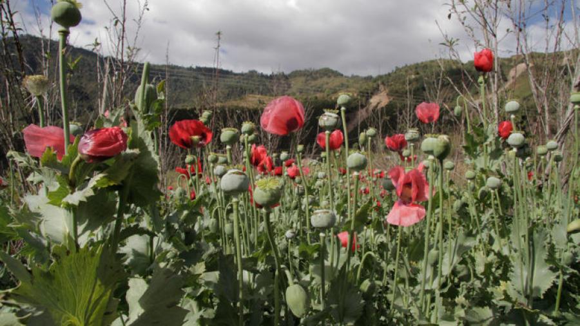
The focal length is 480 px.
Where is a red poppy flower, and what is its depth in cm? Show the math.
Position in the image: (408, 196)
Edges: (405, 225), (410, 170)
Span in pixels = √((410 − 405)² + (225 − 170)²) = 55 px
Actual span ≈ 10.5 cm
Depth = focal length × actual span / span in pixels = 480 × 10.5 / 55 = 91.6 cm
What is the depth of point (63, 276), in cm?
54.9
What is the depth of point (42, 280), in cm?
54.4
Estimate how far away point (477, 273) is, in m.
1.129
